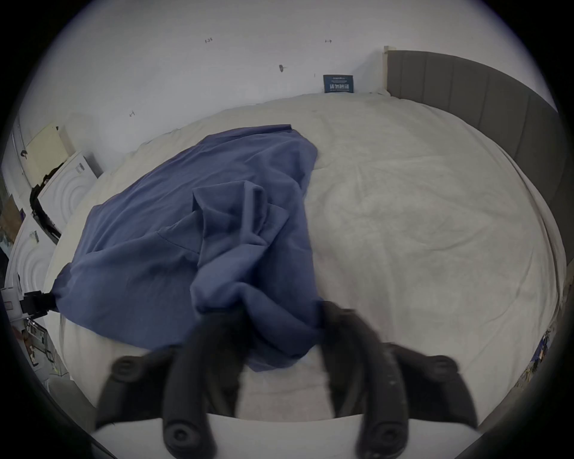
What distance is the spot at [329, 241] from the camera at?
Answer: 145 mm
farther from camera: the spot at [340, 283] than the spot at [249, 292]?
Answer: yes
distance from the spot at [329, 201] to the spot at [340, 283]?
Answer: 87 mm
